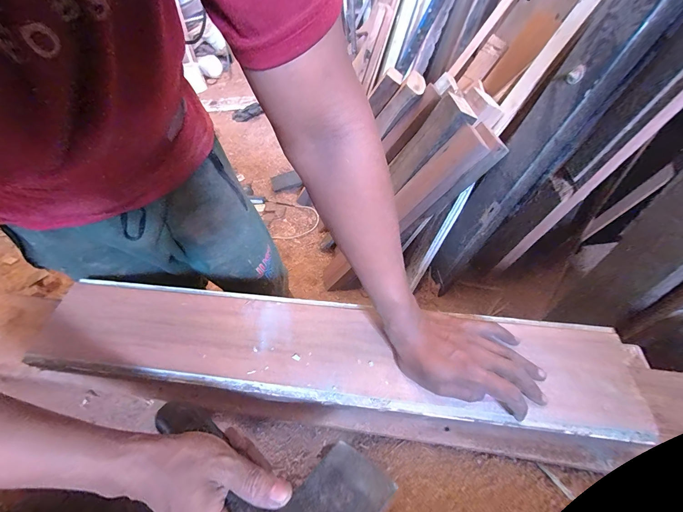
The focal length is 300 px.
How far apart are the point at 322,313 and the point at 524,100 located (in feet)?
3.000

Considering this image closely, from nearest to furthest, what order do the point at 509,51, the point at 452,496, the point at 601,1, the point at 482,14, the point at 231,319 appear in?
the point at 452,496
the point at 231,319
the point at 601,1
the point at 509,51
the point at 482,14

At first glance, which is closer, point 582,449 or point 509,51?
point 582,449

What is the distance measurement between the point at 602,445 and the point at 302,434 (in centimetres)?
38.0

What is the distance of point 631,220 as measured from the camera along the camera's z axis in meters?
1.111

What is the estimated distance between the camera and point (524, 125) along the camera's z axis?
2.884ft

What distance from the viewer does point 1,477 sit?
220mm

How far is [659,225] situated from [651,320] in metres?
0.391

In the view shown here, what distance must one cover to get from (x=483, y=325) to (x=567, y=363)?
4.77 inches

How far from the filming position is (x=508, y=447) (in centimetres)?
36.7

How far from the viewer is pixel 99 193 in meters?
0.431

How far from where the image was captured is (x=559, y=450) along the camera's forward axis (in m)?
0.365

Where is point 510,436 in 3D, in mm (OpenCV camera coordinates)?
(211, 225, 376)

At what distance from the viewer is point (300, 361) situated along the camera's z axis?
38.5 centimetres

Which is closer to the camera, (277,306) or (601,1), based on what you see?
(277,306)

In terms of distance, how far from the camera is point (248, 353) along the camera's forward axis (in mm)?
396

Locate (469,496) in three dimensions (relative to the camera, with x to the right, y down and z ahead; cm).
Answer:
(14.5, 27.2, 34.0)

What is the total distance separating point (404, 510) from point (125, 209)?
53.8cm

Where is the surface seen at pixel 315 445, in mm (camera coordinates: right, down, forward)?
(-37, 266, 423)

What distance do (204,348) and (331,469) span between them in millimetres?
228

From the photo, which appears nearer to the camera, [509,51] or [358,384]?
[358,384]

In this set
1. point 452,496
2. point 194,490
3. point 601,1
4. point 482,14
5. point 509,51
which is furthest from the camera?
point 482,14

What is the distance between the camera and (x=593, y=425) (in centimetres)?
33.6
